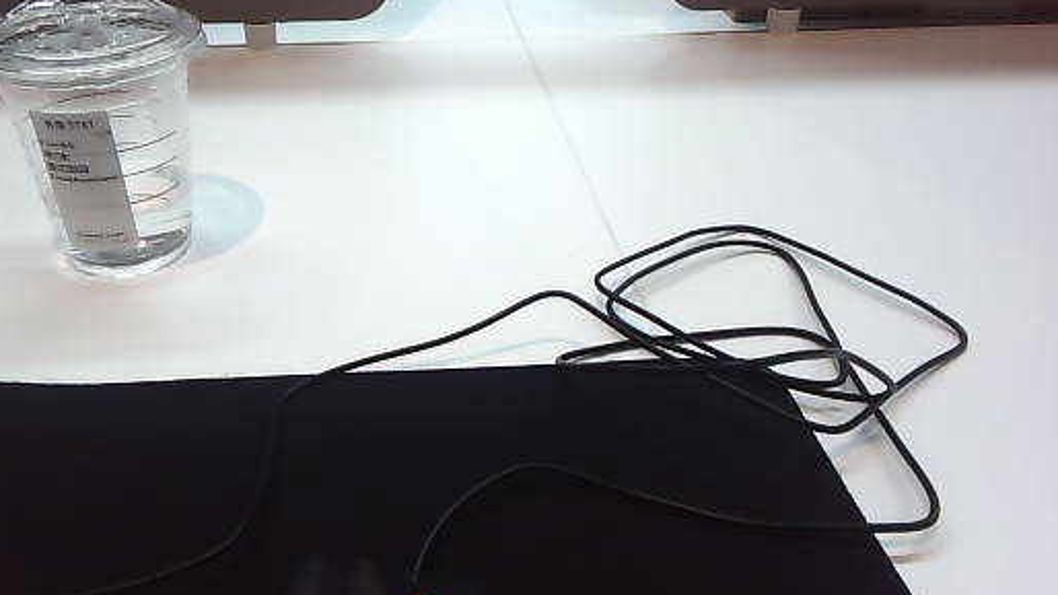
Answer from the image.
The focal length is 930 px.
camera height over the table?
The camera is at 22.9 cm.
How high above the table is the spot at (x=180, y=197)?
Its height is 3.1 cm.
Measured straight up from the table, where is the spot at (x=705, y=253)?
Its height is 0.0 cm.
